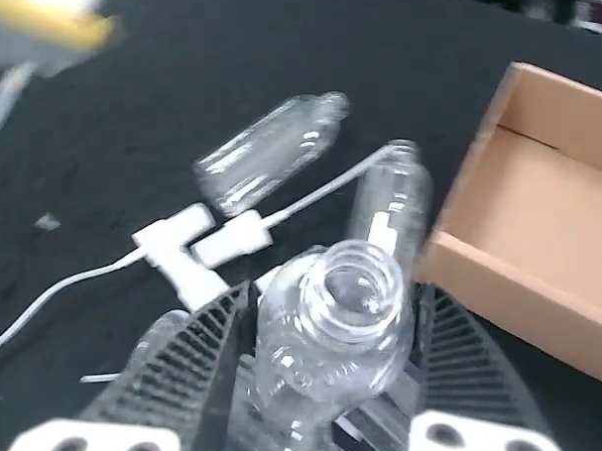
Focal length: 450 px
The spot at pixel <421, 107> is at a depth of 0.329 m.
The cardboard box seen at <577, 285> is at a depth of 0.266 m.
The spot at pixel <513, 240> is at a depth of 0.280 m.
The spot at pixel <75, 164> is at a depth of 0.305 m.
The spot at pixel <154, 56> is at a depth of 0.353 m.
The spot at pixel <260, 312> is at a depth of 0.132 m.
